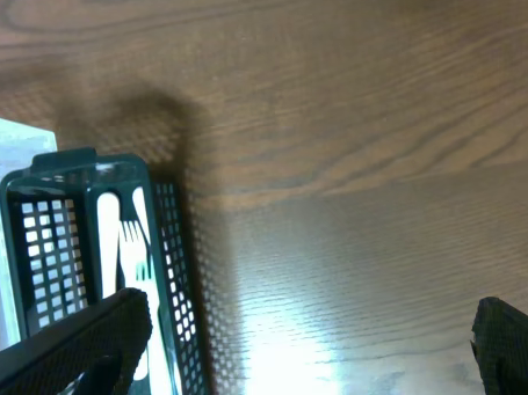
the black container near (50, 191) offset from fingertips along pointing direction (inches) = 9.2
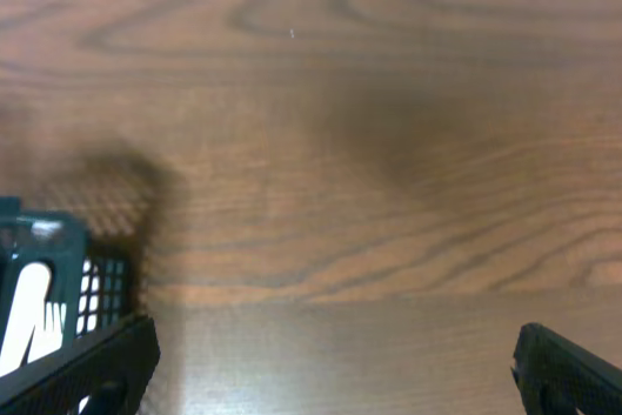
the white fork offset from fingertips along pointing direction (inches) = 6.0
